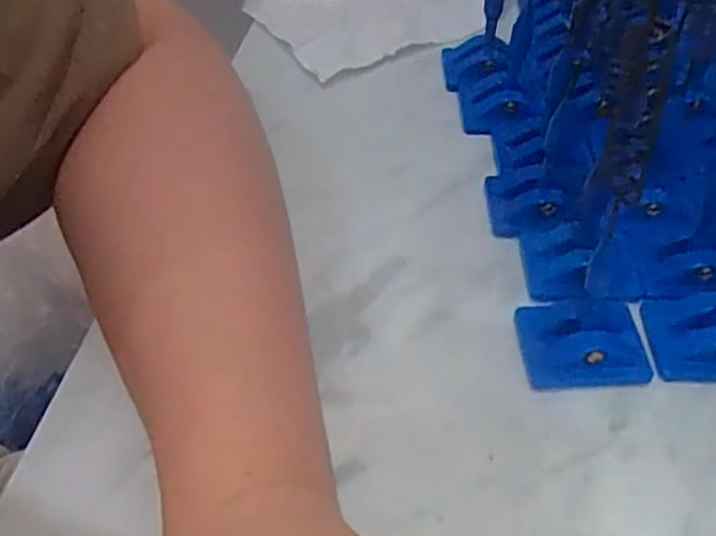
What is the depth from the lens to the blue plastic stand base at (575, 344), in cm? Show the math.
Opposite edges: (519, 350), (643, 343)
Actual span parallel to the image plane ≈ 4.5 cm
Span in the image = √((643 − 519)² + (350 − 343)²) = 124 px
Focal length ≈ 750 px
Depth = focal length × actual span ÷ span in the image = 750 × 4.5 ÷ 124 = 27.2 cm
